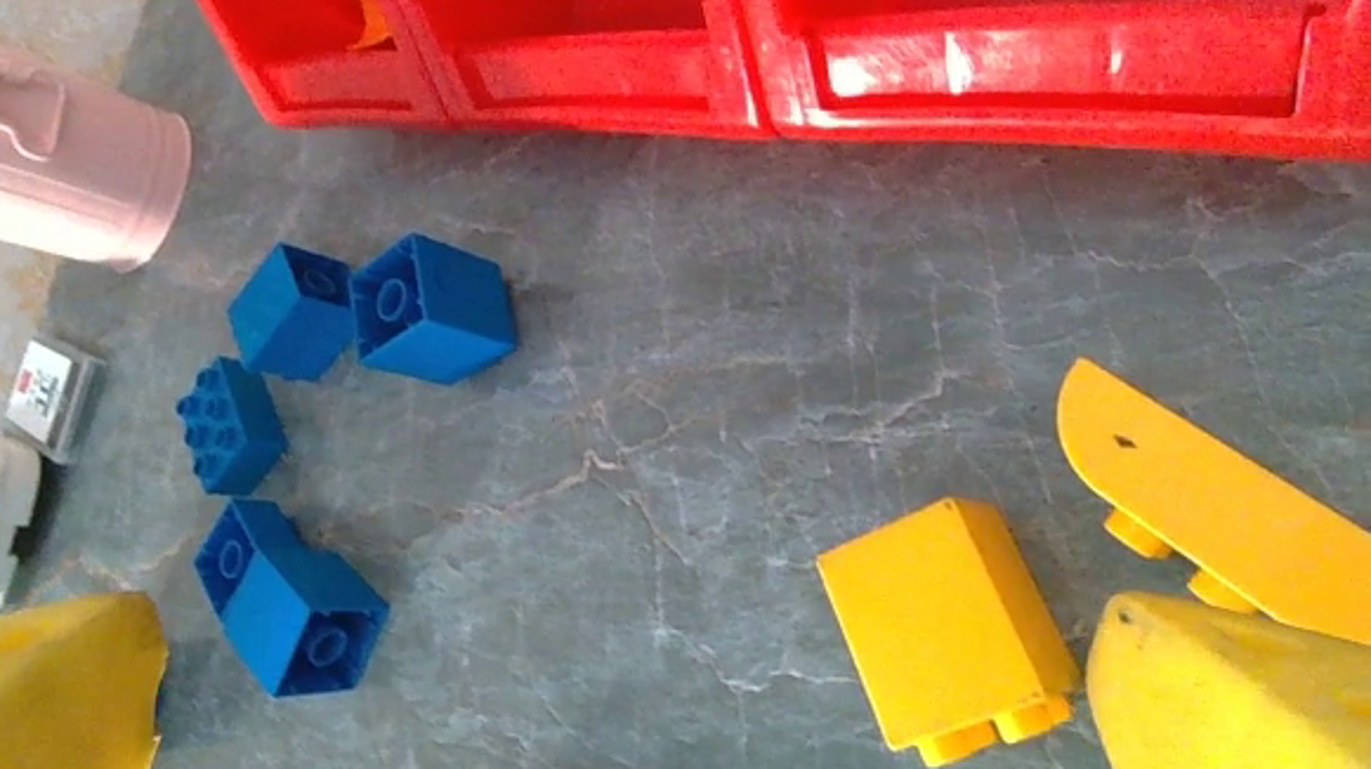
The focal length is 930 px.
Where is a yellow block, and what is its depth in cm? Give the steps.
Position in the image: (954, 640)
Opposite edges: (899, 522), (997, 739)
Apparent size = √((997 − 899)² + (739 − 522)²) = 238 px
Physical size ≈ 4.4 cm
Distance = focal length × physical size / apparent size = 930 × 4.4 / 238 = 17.2 cm
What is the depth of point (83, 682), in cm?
8.1
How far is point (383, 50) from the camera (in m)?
0.32
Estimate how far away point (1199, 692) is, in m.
0.08
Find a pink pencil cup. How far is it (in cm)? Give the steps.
Position in the image: (31, 156)
Opposite edges: (11, 240), (78, 79)
Apparent size = √((78 − 11)² + (240 − 79)²) = 174 px
Physical size ≈ 8.4 cm
Distance = focal length × physical size / apparent size = 930 × 8.4 / 174 = 44.9 cm
